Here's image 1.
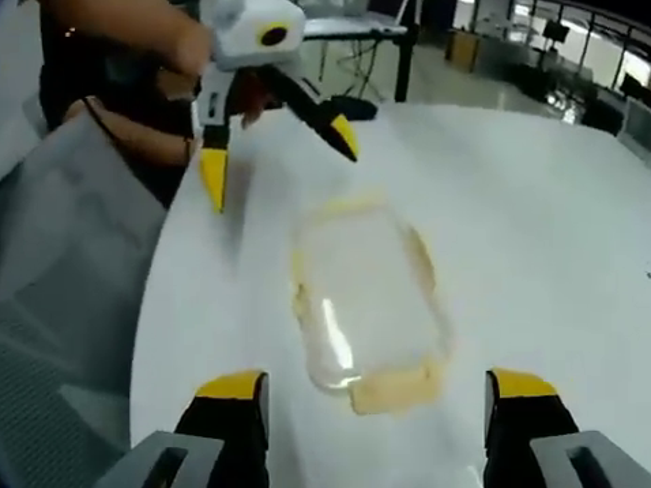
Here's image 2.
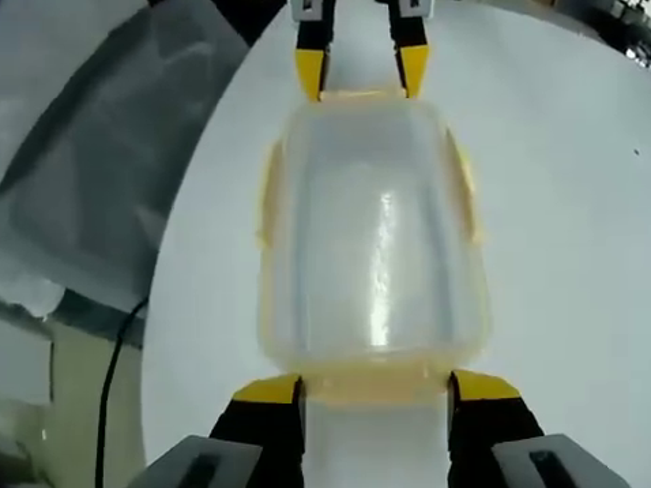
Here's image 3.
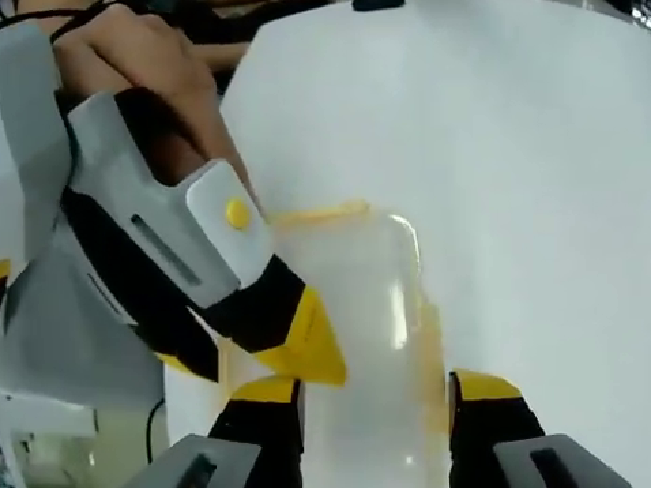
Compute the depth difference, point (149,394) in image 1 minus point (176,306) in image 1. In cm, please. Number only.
-5.5

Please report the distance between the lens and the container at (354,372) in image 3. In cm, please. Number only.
18.7

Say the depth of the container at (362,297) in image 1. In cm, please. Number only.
22.5

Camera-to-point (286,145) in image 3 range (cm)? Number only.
29.0

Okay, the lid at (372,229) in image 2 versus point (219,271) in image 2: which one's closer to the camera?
lid at (372,229) in image 2

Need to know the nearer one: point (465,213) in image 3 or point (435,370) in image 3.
point (435,370) in image 3

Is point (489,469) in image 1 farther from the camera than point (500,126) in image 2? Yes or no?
No

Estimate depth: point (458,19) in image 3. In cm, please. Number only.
32.3

